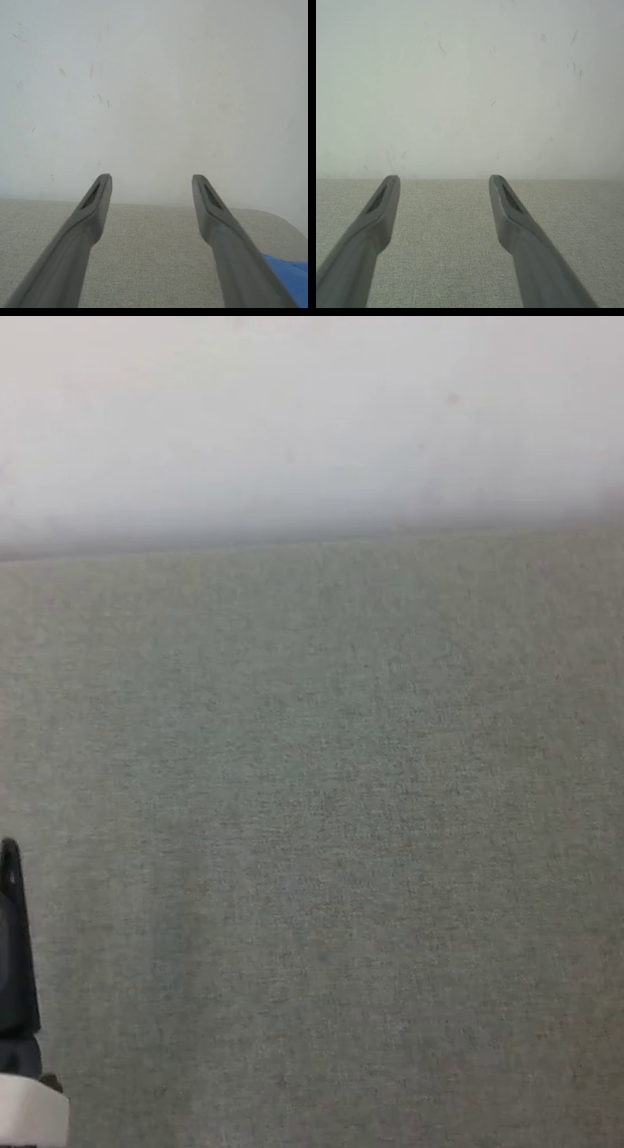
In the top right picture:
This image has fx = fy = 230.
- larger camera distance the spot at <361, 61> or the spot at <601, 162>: the spot at <601, 162>
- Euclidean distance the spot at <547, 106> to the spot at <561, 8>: 19.3 centimeters
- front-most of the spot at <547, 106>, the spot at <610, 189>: the spot at <610, 189>
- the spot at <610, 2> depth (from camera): 44.7 centimeters
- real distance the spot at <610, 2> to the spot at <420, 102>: 42.1 centimeters
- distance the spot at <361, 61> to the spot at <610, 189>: 53.2 centimeters
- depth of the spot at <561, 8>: 44.1 centimeters
